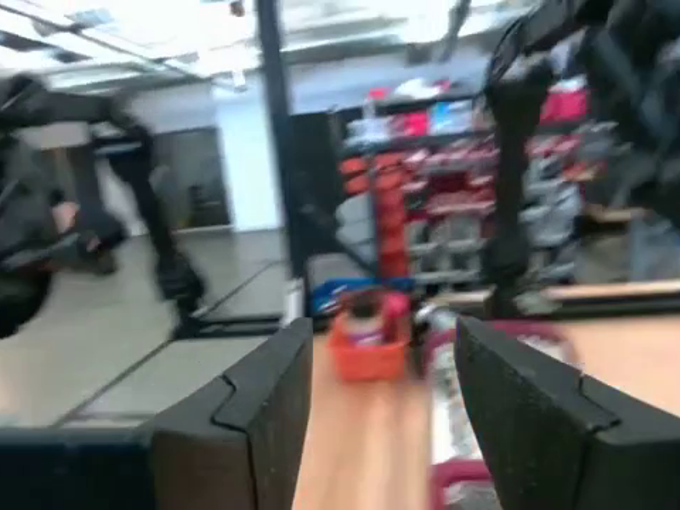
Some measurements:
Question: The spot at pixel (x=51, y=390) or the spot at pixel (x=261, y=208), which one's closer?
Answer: spot at pixel (x=51, y=390)

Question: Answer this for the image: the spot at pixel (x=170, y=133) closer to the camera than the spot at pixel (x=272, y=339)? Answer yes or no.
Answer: no

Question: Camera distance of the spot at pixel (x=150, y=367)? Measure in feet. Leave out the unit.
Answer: 9.8

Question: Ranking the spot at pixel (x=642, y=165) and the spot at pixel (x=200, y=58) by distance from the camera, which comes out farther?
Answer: spot at pixel (x=200, y=58)

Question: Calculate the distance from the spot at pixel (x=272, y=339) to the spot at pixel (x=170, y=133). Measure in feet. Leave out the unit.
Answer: 20.0

